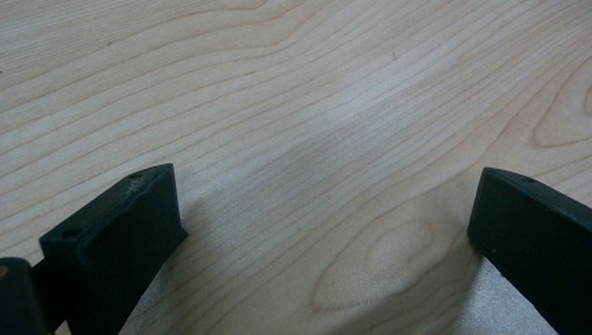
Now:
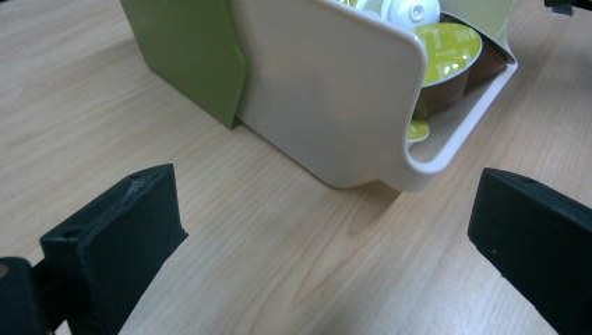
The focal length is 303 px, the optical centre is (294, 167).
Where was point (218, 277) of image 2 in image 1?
[544, 28]
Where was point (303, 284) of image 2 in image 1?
out of view
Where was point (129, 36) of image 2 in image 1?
out of view
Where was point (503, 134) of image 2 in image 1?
out of view
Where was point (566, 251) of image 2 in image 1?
on the gripper
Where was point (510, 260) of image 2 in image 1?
on the gripper
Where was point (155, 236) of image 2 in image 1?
on the gripper
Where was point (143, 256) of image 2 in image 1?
on the gripper
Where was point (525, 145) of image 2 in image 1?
out of view
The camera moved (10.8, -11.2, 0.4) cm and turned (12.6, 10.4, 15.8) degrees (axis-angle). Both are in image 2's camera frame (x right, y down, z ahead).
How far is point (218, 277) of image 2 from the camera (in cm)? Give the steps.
Same point in image 1: (544, 28)
Lens distortion: small
Without the rotation = (544, 28) rotated by (-12.6, -10.4, -15.8) degrees = (419, 68)
Shift in y = 68 - 277 = -209 px
Pixels from centre = 68 - 167 = -99 px
Depth = (focal length · move down - pixels from centre · move ahead) / shift = (303 · (-11.2) - (-99) · 0.4) / (-209) = (-3393.6 - (-39.6)) / (-209) = -3354 / (-209) = 16.0 cm
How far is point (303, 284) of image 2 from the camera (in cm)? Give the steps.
Same point in image 1: out of view, so can't triangulate
Estimated depth ≈ 15.7 cm
